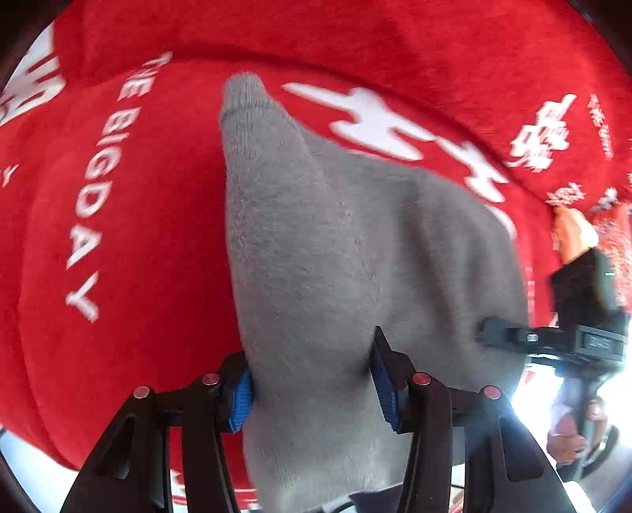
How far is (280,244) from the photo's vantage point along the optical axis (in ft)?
0.306

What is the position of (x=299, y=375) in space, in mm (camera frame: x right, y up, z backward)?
(-7, -42, -91)

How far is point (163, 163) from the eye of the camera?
0.152 m

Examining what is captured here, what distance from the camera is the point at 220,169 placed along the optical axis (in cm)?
16.6

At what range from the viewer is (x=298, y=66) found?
18.3 cm

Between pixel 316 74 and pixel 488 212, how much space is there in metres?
0.231

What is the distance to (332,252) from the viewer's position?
0.098 m

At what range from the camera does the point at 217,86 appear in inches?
6.91

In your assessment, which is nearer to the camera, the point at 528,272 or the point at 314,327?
the point at 314,327

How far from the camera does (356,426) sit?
0.322 feet

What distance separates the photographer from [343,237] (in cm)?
10.3

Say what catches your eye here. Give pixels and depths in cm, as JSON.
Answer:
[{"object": "grey knitted sock", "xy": [336, 245], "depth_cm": 10.0}, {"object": "red fleece blanket", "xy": [138, 177], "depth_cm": 14.4}]

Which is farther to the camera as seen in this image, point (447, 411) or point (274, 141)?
point (274, 141)

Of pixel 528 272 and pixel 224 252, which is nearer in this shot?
pixel 224 252

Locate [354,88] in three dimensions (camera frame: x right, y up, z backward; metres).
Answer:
(0.040, 0.195, -0.210)

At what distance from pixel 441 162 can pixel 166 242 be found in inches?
11.62

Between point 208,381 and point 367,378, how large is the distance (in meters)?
0.068

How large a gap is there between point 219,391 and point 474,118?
1.126ft
